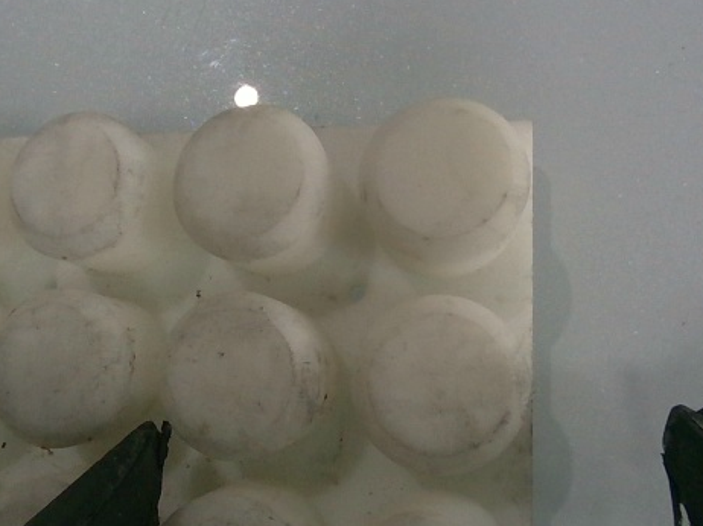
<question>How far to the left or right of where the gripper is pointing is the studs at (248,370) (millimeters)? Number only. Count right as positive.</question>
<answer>-21</answer>
